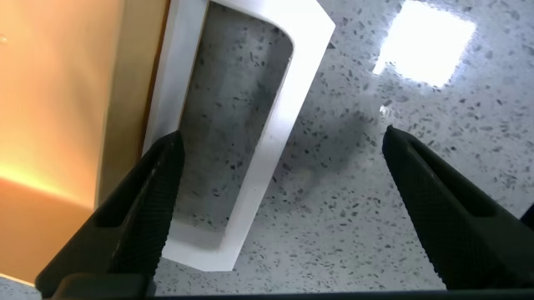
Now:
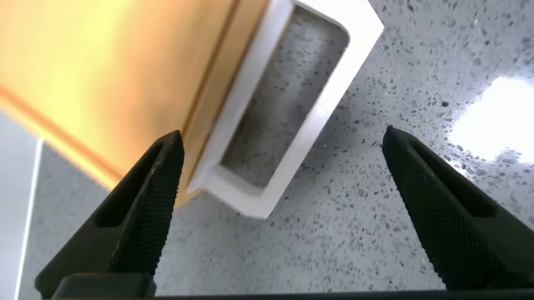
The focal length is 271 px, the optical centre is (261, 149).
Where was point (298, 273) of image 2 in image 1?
hidden
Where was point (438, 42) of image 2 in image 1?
out of view
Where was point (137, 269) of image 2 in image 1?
on the gripper
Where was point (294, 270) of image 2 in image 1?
hidden
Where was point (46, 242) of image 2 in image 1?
out of view
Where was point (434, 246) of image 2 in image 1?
on the gripper
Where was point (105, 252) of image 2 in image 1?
on the gripper
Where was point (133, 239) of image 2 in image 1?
on the gripper
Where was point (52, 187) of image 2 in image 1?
out of view
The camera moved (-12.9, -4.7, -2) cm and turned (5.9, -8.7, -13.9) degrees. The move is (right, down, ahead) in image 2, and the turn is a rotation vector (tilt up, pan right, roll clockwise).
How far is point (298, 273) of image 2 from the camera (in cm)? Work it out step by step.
In image 1: hidden, so can't triangulate
Depth ≈ 23.1 cm
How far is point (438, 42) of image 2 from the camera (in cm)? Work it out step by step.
In image 1: out of view, so can't triangulate
Depth ≈ 16.2 cm
